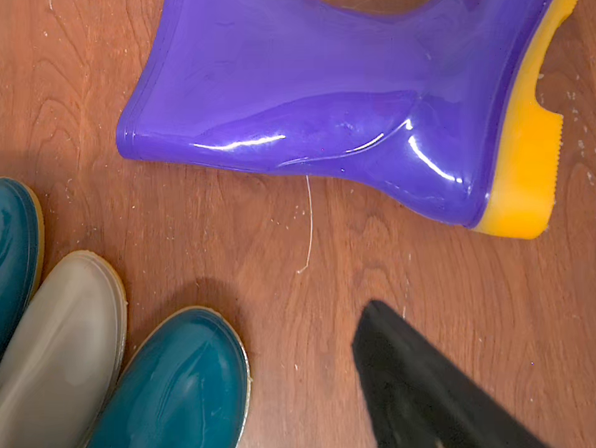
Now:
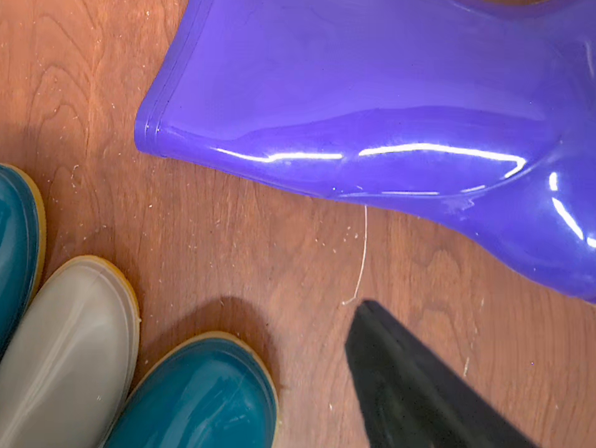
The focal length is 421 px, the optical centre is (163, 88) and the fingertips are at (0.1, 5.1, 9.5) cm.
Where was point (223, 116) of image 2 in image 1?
[186, 118]
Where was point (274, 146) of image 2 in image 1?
[227, 136]
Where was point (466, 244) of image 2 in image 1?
[388, 206]
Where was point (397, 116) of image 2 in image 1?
[313, 100]
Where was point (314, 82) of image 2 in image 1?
[253, 84]
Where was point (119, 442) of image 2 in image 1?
[110, 410]
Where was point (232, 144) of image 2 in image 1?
[195, 139]
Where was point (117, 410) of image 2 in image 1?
[109, 388]
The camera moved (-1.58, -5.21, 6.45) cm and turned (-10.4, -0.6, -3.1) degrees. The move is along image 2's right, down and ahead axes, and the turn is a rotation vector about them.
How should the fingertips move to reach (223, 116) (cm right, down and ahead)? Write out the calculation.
Same point in image 1: (186, 118)
Lens distortion: small
Corrected for the turn = (186, 118) rotated by (10.4, 0.6, 3.1) degrees = (191, 43)
Shift in y = 43 - 116 = -73 px
Pixels from centre = 43 - 88 = -45 px
Depth = (focal length * move down - pixels from centre * move ahead) / shift = (421 * (-5.21) - (-45) * 6.45) / (-73) = (-2193.41 - (-290.25)) / (-73) = -1903.16 / (-73) = 26.1 cm
Right of the camera = (x - centre x) * depth / focal length = (223 - 163) * 26.1 / 421 = 3.7 cm
Down from the camera = (y - centre y) * depth / focal length = (116 - 88) * 26.1 / 421 = 1.7 cm
Offset = (right, down, depth) - fingertips = (3.7, 1.7, 26.1) - (0.1, 5.1, 9.5) = (3.6, -3.4, 16.6) cm
Between the fingers? no
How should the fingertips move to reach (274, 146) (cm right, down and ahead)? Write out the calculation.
Same point in image 1: (227, 136)
Lens distortion: small
Corrected for the turn = (227, 136) rotated by (10.4, 0.6, 3.1) degrees = (231, 63)
Shift in y = 63 - 146 = -83 px
Pixels from centre = 63 - 88 = -25 px
Depth = (focal length * move down - pixels from centre * move ahead) / shift = (421 * (-5.21) - (-25) * 6.45) / (-83) = (-2193.41 - (-161.25)) / (-83) = -2032.16 / (-83) = 24.5 cm
Right of the camera ~ 6.5 cm
Down from the camera ~ 3.1 cm
Offset = (right, down, depth) - fingertips = (6.5, 3.1, 24.5) - (0.1, 5.1, 9.5) = (6.4, -2.0, 15.0) cm
Between the fingers? no
